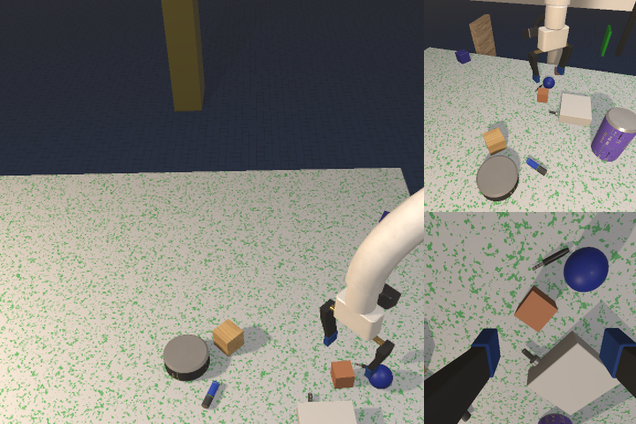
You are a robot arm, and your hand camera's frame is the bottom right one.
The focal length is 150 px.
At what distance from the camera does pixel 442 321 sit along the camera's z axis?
0.679ft

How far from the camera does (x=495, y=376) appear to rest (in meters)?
0.238

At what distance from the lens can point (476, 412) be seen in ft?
0.897

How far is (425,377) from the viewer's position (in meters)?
0.248

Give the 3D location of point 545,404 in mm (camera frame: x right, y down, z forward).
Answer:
(27, 155, 256)

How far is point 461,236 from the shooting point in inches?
6.58

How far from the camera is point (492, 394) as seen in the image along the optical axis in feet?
0.831

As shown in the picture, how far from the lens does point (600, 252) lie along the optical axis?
134 millimetres

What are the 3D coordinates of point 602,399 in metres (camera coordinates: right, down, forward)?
(0.123, 0.140, 0.243)

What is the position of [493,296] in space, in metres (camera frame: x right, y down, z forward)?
(-0.046, -0.026, 0.190)

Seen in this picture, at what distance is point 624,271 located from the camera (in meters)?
0.168

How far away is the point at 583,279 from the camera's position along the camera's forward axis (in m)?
0.135
